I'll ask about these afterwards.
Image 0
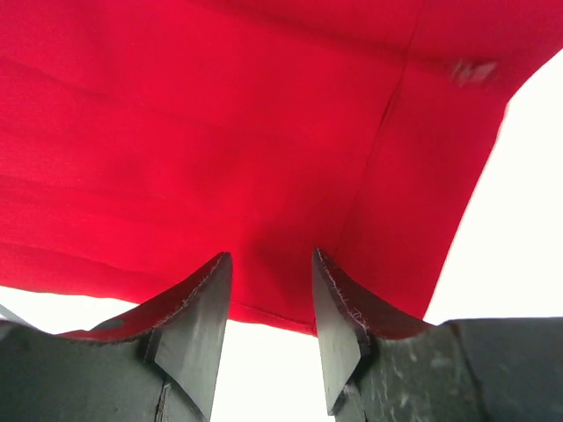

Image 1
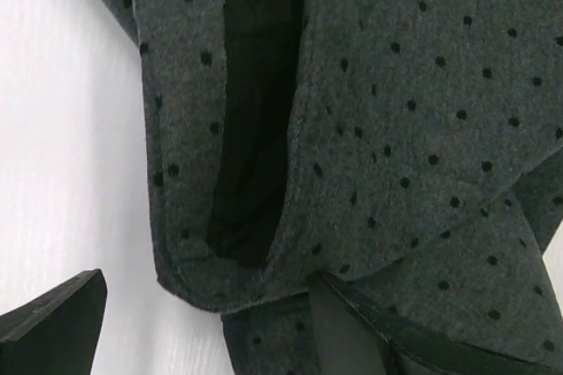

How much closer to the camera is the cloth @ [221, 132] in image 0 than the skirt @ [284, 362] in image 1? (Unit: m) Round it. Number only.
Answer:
0.06
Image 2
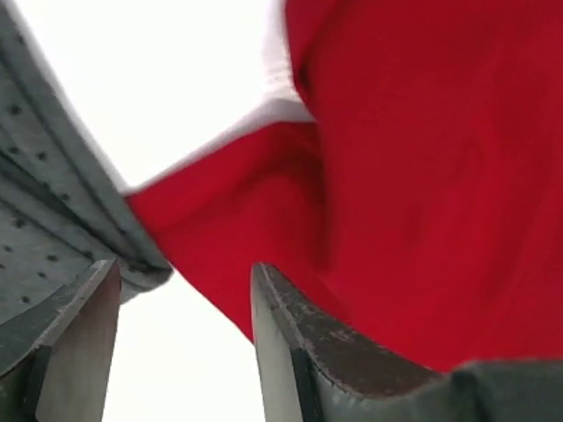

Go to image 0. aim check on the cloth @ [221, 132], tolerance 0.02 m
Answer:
Nope
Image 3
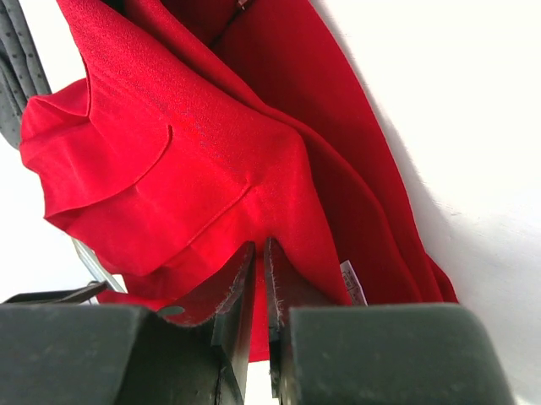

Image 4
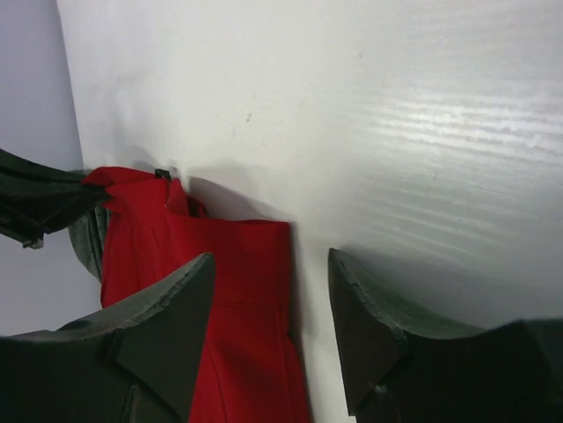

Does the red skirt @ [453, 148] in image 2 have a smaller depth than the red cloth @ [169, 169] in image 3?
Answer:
Nope
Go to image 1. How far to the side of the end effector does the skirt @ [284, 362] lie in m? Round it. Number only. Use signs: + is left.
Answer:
-0.03
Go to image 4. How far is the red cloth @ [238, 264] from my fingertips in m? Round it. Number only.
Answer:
0.04
